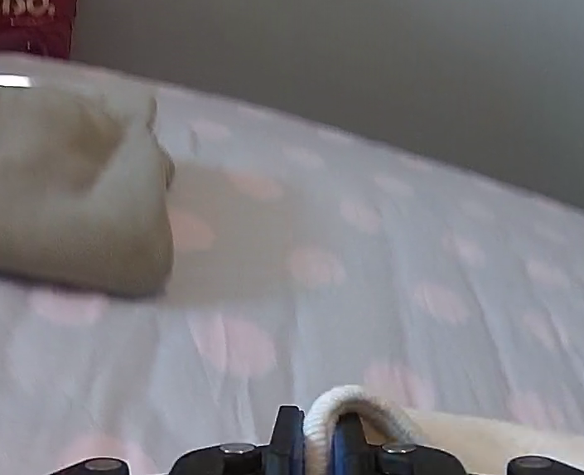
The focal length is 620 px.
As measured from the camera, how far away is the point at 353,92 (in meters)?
1.863

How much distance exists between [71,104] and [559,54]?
162.0cm

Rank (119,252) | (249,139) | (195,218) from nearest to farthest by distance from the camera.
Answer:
(119,252), (195,218), (249,139)

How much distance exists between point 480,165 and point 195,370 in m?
1.629

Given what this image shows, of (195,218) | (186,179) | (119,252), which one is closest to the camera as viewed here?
(119,252)

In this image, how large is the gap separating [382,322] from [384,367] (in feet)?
0.240

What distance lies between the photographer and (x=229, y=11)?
1.770 m

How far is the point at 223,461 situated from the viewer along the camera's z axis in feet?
0.330

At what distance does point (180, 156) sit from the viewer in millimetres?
845

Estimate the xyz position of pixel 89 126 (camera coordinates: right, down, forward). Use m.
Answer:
(-0.220, -0.122, 0.639)

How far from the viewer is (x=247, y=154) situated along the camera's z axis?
0.919 metres

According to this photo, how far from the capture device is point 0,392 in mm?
404

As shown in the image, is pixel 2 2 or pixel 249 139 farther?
pixel 2 2

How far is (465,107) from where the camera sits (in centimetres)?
185.8

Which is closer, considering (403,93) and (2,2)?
(2,2)

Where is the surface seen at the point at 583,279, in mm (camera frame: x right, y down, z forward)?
(462, 63, 903)

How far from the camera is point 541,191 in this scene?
1.941m

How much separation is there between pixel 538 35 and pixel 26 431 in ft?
6.019

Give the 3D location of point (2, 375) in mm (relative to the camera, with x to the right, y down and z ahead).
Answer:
(-218, 100, 419)

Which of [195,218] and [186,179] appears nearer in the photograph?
[195,218]

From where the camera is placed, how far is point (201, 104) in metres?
1.065

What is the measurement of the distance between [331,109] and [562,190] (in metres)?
0.817

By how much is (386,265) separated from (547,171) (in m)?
1.399
